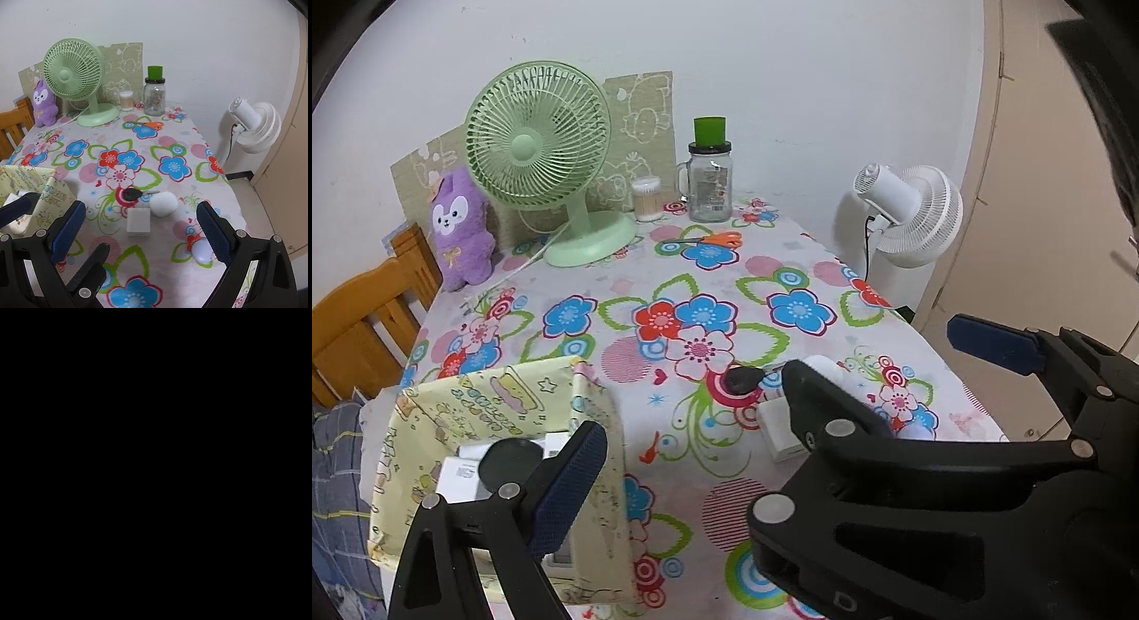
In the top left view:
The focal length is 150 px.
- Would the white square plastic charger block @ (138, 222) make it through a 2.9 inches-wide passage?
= yes
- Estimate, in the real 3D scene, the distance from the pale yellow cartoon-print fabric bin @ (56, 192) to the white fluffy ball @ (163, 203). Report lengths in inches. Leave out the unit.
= 7
